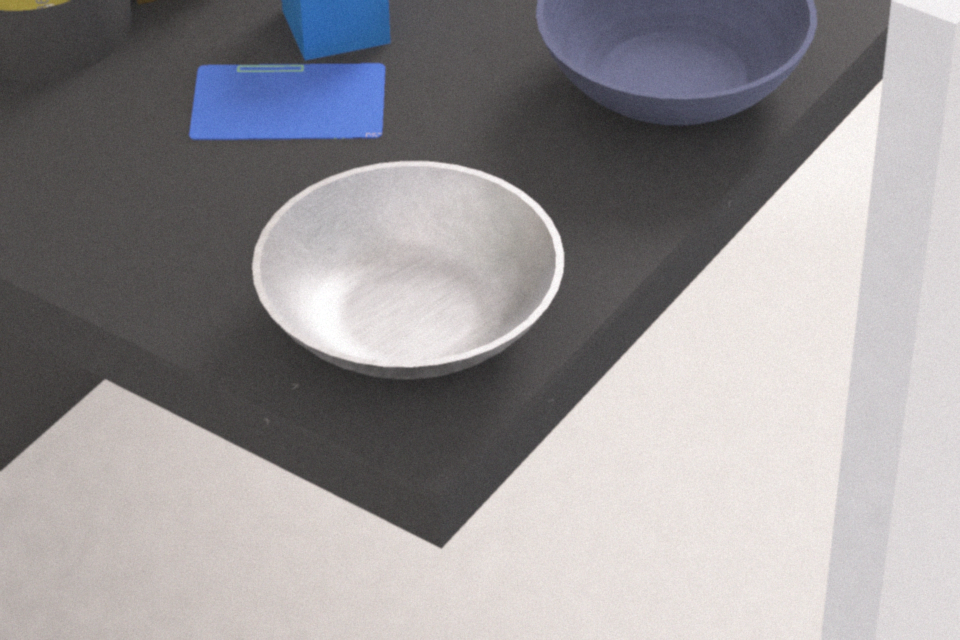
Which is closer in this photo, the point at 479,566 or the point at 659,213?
the point at 659,213

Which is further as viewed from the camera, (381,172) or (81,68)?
(81,68)

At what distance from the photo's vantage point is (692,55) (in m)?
1.23

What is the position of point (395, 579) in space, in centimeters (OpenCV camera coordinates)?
(-7.0, 21.5, 221.4)

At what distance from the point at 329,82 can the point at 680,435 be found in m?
1.16

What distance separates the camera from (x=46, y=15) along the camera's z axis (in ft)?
3.95

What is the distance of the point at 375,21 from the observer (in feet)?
4.05

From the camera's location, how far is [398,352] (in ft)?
3.56

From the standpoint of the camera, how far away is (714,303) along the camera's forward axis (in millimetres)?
2458

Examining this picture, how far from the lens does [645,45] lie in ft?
4.05

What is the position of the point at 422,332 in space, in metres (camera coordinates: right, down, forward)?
(-0.023, 0.005, 1.093)

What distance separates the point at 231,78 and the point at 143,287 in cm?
14.5

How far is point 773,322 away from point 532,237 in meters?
1.36

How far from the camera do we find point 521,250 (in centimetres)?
110.8

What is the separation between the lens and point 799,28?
120.0 centimetres

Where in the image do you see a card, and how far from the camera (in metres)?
(288, 102), 1.212 metres

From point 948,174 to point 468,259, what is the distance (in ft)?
1.22

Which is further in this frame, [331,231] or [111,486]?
[111,486]
